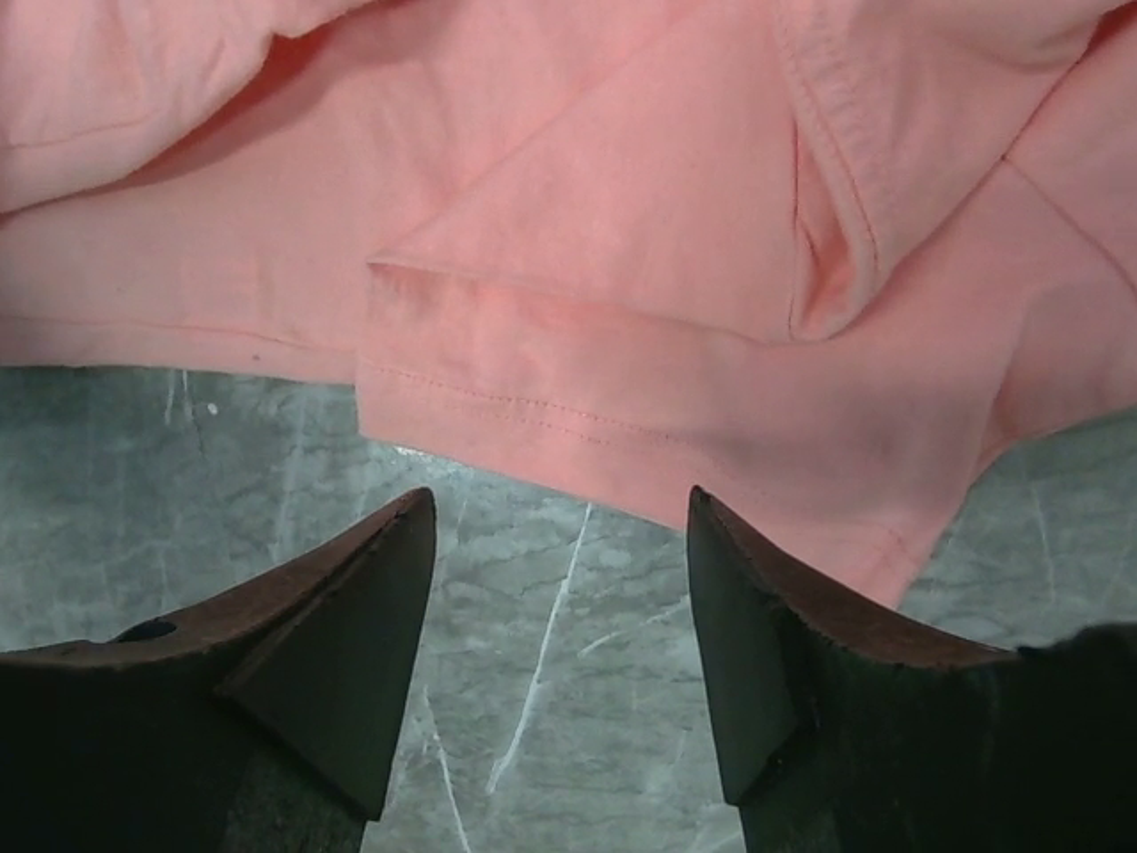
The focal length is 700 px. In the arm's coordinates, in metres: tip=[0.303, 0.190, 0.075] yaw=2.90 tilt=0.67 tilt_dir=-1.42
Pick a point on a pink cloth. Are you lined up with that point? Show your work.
Pink cloth: at (791, 256)
Where the gripper would land if it went straight down: (628, 432)
Gap right in the image ≈ 0.043 m
Gap up in the image ≈ 0.051 m
Image right, in the arm's axes = (cos(yaw), sin(yaw)) = (cos(2.90), sin(2.90)) = (-0.971, 0.239)
Image up, in the arm's axes = (-sin(yaw), cos(yaw)) = (-0.239, -0.971)
Move = gap right × image right + gap up × image up = 0.043 × (-0.971, 0.239) + 0.051 × (-0.239, -0.971) = (-0.054, -0.039) m
New position = tip + move = (0.303, 0.190) + (-0.054, -0.039) = (0.249, 0.151) m
Length of the move = √((-0.054)² + (-0.039)²) = 0.067 m
Lined up (within 0.02 m)? 0.067 ≥ 0.02, so no
